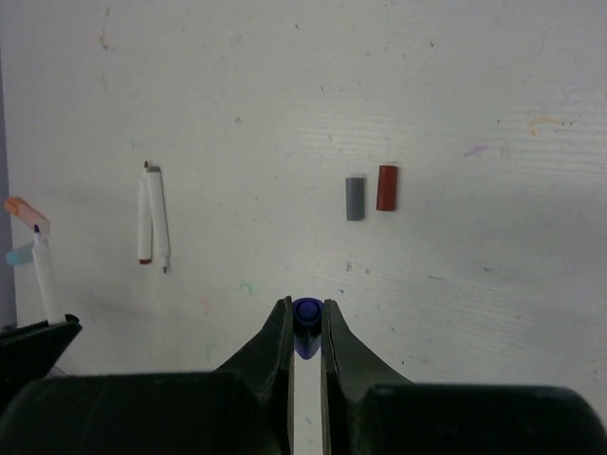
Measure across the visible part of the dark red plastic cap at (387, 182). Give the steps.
True size ≈ 3.0 cm
Edge pixels: (386, 211), (388, 165)
Size in pixels = sqrt((388 - 386)^2 + (211 - 165)^2) = 46 px
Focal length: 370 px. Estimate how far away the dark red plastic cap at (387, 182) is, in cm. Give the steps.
Depth = focal length * true size / size in pixels = 370 * 3.0 / 46 = 24.1 cm
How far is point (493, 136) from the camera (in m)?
0.215
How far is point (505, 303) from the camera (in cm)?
22.1
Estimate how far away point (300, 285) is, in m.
0.303
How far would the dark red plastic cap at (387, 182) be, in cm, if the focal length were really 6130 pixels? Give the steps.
Depth = focal length * true size / size in pixels = 6130 * 3.0 / 46 = 399.8 cm
